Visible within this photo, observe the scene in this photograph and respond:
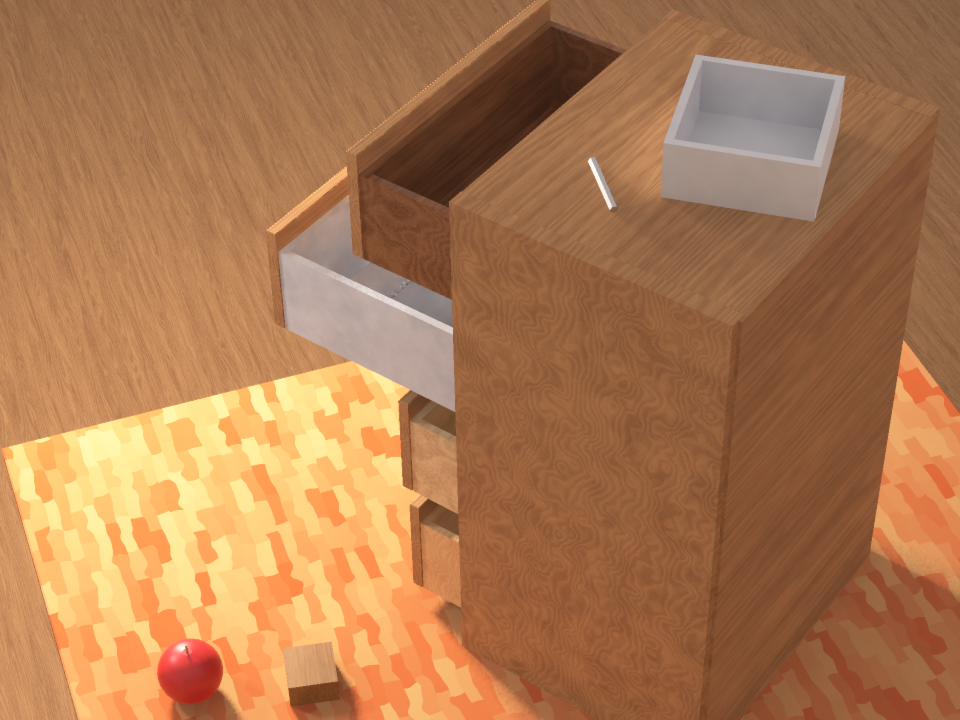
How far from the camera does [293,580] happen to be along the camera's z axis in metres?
2.35

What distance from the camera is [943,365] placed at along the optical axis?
12.541ft

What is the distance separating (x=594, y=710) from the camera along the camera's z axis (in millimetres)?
2199

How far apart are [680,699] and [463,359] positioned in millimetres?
401

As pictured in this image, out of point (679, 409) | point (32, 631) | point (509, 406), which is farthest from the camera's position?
point (32, 631)

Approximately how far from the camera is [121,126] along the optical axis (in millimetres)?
4381

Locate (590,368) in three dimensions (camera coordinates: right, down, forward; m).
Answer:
(0.096, 0.007, 1.895)

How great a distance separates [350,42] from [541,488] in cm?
269.3

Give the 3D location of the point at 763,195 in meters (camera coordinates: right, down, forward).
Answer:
(0.241, -0.140, 1.852)

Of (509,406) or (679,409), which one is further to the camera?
(509,406)

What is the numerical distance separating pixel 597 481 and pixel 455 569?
0.33m

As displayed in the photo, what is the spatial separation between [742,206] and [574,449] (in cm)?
27.7

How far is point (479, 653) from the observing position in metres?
2.27

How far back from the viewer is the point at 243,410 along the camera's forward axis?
254.8cm

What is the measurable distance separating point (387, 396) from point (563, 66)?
546 mm

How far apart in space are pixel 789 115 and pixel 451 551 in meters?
0.60

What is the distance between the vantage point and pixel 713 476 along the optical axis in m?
1.88

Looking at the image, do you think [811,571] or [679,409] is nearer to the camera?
[679,409]

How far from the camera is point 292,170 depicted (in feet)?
13.99

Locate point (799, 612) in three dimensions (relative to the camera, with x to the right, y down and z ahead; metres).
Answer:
(0.327, 0.259, 2.226)

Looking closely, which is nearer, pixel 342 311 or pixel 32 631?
pixel 342 311

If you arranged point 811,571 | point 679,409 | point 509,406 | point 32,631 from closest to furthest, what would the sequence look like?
point 679,409 → point 509,406 → point 811,571 → point 32,631

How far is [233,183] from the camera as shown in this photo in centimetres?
423.7
